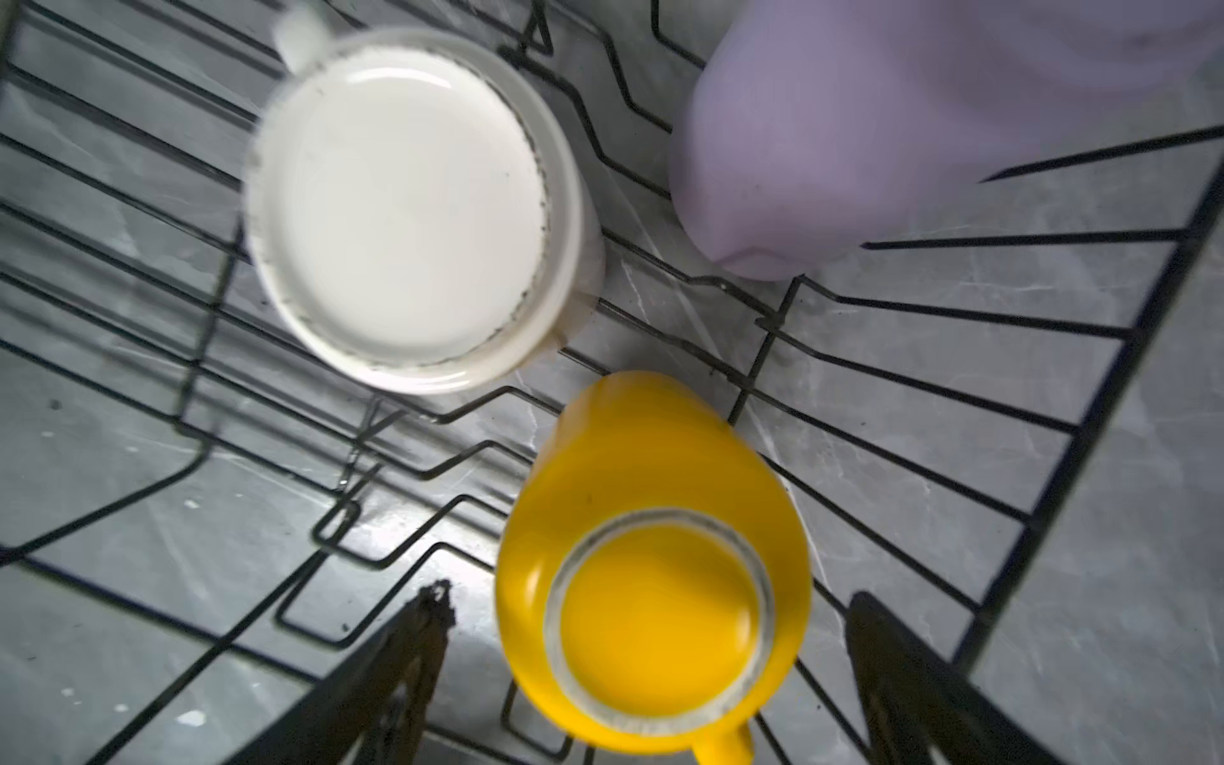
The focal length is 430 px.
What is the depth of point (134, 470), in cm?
20.9
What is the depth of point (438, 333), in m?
0.103
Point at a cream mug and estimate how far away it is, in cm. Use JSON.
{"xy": [427, 240], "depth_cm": 10.0}
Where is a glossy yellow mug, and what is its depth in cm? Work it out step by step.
Location: (652, 588)
Edge pixels: (513, 510), (802, 634)
Size in the image = sqrt((802 - 513)^2 + (634 - 510)^2) = 314 px
Physical size ≈ 7.4 cm
Distance = focal length * physical size / size in the image = 430 * 7.4 / 314 = 10.1 cm
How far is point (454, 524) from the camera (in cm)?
21.8
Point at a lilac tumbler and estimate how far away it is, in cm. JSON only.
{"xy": [860, 107], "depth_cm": 8.2}
